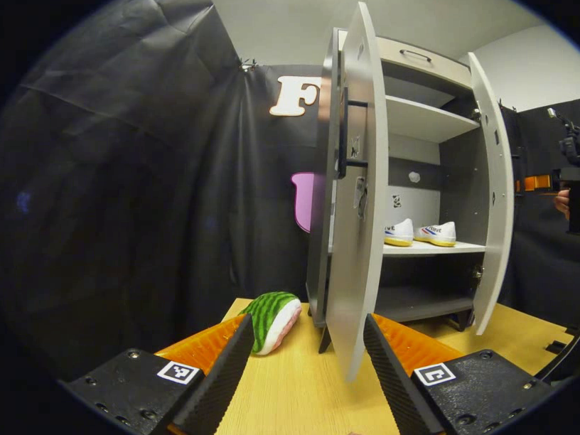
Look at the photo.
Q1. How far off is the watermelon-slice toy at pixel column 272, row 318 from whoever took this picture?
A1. 20.8 inches

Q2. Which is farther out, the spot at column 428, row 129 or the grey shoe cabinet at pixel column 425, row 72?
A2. the spot at column 428, row 129

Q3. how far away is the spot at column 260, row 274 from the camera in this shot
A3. 39.1 inches

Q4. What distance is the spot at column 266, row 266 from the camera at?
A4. 38.9 inches

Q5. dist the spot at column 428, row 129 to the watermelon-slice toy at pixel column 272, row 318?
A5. 31.9 inches

